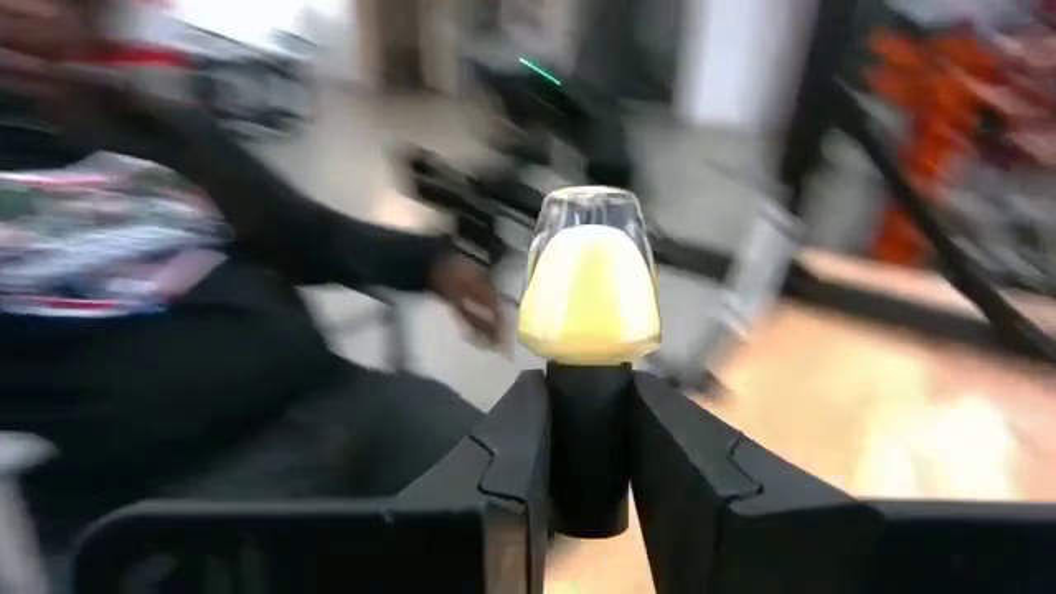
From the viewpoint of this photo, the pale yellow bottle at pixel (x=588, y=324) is 0.09 m away.
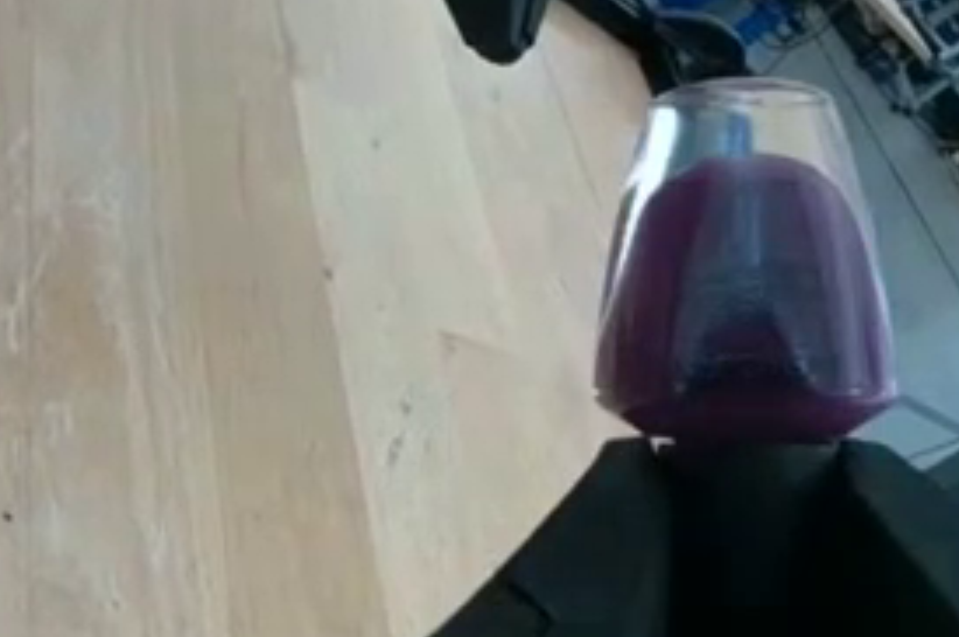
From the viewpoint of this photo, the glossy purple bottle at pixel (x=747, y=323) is 0.09 m away.
